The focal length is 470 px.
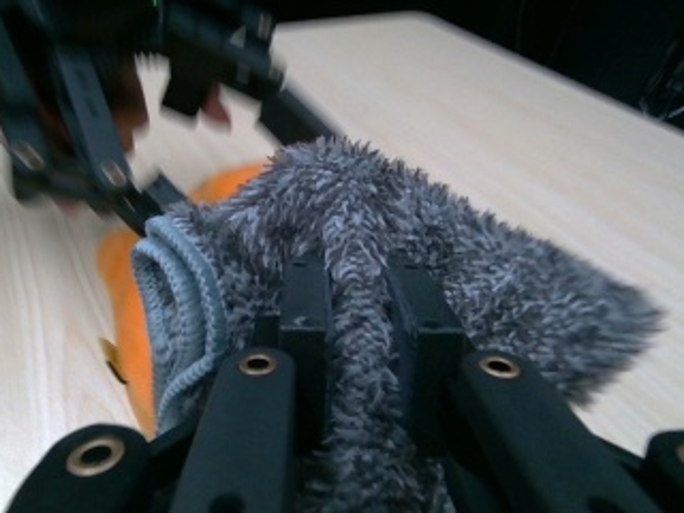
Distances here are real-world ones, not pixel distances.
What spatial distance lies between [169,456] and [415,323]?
0.137ft

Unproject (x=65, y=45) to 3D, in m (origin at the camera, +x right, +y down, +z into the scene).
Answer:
(-0.089, -0.068, 0.142)

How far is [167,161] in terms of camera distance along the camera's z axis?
12.92 inches

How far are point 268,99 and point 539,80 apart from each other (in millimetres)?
439

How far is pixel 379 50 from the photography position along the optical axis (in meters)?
0.553

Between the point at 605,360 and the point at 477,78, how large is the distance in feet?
1.579

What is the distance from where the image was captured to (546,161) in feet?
1.279

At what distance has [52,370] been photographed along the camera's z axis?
0.195 metres

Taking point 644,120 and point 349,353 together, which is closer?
point 349,353

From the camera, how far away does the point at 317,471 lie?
0.249 ft

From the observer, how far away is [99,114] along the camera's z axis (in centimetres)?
13.9

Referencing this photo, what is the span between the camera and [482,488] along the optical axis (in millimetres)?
62

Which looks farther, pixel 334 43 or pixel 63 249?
pixel 334 43

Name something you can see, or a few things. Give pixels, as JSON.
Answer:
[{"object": "fuzzy grey sock", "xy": [370, 212]}]

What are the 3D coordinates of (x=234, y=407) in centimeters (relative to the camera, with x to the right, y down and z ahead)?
(-1.4, 2.0, 6.1)

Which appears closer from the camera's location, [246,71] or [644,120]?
[246,71]

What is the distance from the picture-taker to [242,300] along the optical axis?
9.4 cm

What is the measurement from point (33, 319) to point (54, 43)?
136 mm
